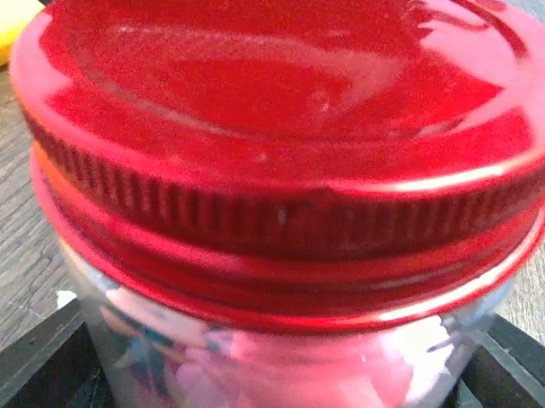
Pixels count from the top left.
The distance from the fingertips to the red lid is 6.2cm.
